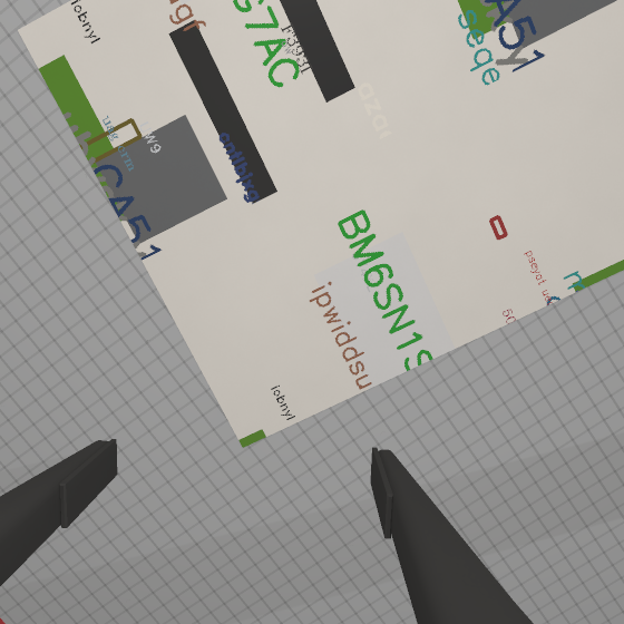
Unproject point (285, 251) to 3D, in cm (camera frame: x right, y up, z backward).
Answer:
(-1.2, 2.8, -18.6)

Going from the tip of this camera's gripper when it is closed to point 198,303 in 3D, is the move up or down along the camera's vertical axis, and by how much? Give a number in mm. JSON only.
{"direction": "up", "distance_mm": 52}

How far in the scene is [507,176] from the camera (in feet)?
0.60

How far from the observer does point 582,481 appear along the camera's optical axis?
201 mm

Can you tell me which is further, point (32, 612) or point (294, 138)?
point (32, 612)

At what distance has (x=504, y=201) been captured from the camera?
0.18 metres

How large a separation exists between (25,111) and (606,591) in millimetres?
362

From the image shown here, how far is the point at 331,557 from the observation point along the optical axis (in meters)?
0.21

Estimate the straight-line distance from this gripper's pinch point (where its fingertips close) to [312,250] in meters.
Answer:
0.10

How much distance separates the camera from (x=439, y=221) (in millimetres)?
185

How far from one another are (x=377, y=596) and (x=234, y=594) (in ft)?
0.24

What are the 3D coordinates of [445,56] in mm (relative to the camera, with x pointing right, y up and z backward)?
(57, 110, -175)

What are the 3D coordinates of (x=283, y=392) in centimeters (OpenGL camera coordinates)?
(-1.4, -3.9, -19.5)

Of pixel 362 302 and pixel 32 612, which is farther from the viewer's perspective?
pixel 32 612

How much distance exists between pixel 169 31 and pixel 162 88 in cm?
2.3

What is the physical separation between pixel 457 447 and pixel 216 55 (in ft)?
0.69

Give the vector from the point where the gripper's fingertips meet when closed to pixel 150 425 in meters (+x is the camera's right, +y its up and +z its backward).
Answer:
(-0.056, -0.007, -0.067)

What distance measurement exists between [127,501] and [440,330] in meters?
0.17

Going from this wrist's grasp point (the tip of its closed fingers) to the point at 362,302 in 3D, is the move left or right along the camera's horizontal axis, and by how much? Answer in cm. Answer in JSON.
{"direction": "right", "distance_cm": 4.5}

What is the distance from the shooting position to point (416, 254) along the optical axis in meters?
0.19

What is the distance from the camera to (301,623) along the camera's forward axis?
212 millimetres

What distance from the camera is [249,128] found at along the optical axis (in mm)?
179

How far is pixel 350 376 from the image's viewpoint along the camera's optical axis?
19.4 cm

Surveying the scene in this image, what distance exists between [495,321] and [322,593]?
0.16m
